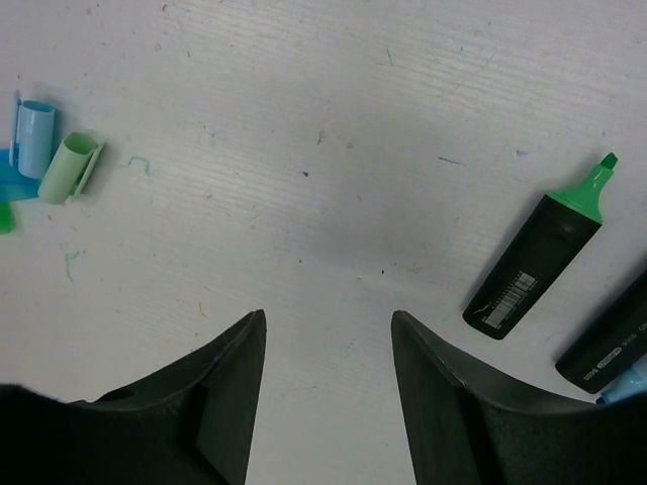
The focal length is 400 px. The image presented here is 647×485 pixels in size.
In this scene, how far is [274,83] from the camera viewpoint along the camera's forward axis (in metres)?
0.20

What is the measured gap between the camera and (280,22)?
186 millimetres

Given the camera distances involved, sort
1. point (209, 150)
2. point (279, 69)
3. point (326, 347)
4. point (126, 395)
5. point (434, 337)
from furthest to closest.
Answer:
point (326, 347)
point (209, 150)
point (279, 69)
point (434, 337)
point (126, 395)

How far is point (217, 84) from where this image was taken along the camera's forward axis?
0.20 metres

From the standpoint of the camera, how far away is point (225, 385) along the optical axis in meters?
0.09

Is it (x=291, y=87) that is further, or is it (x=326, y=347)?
(x=326, y=347)

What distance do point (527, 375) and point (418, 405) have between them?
142 mm

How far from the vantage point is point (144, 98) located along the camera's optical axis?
21.2 centimetres

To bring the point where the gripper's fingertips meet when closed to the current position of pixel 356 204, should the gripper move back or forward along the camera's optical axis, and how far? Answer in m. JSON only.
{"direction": "forward", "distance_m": 0.056}

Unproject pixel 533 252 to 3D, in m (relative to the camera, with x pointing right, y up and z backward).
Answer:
(0.092, -0.002, -0.181)

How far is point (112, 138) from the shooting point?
22.3 centimetres

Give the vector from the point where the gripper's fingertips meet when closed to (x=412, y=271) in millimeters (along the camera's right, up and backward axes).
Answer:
(44, 6, -60)

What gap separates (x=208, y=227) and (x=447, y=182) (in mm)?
133

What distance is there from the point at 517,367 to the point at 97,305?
26.3 cm

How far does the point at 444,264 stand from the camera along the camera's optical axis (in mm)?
205

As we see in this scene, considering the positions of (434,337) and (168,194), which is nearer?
(434,337)

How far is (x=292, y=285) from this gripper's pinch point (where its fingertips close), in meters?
0.08

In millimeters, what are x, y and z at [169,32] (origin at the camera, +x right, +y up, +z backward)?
(-82, 109, -198)

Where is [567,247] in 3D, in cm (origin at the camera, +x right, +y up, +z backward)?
(10.5, 0.1, -17.6)

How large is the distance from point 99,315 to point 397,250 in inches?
8.06

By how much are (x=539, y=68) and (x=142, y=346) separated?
0.911 ft

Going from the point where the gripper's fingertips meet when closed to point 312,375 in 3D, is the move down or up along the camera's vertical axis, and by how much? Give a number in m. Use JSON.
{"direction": "down", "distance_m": 0.060}

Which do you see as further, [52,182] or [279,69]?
[52,182]

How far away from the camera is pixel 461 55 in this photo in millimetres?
174

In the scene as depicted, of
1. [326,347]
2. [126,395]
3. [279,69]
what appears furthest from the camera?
[326,347]

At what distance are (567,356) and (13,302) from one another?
1.166ft

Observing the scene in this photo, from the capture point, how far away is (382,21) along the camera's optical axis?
177mm
